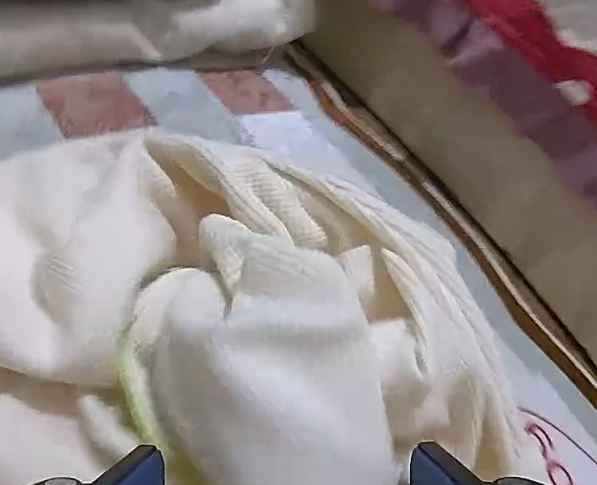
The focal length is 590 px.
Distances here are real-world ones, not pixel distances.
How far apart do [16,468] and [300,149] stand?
340 mm

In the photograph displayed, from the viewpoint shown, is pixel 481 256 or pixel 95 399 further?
pixel 481 256

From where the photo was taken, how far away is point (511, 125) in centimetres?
43.0

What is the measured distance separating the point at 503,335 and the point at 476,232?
104 mm

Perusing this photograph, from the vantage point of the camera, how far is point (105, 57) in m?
0.416

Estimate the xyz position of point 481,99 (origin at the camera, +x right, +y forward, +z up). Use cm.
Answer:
(14.5, 44.6, 11.6)

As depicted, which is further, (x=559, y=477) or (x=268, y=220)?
(x=559, y=477)

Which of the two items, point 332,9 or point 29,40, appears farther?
point 332,9

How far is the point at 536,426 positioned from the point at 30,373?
0.307 meters

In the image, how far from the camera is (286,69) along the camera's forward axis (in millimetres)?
529

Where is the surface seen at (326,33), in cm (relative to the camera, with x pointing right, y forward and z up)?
(2.8, 54.7, 20.3)

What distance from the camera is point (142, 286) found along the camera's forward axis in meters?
0.169

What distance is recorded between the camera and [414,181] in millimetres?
477

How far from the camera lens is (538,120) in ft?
1.328

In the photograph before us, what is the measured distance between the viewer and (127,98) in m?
0.414

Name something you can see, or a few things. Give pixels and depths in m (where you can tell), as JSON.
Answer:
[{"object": "mat", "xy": [103, 101], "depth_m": 0.401}, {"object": "cream garment", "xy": [294, 376]}]

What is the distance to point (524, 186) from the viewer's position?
43.6cm

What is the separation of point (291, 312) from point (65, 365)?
6.8cm
